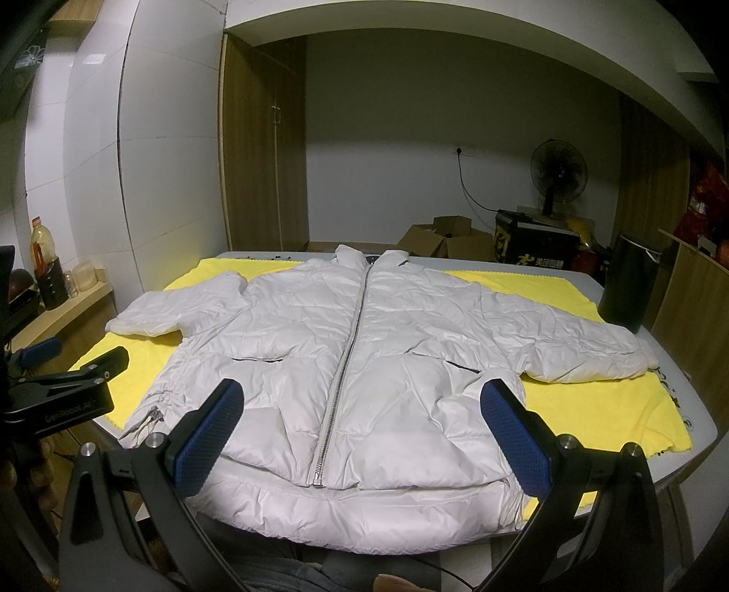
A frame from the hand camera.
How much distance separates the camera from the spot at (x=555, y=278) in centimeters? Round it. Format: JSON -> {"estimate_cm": 74}
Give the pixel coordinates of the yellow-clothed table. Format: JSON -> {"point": [592, 410]}
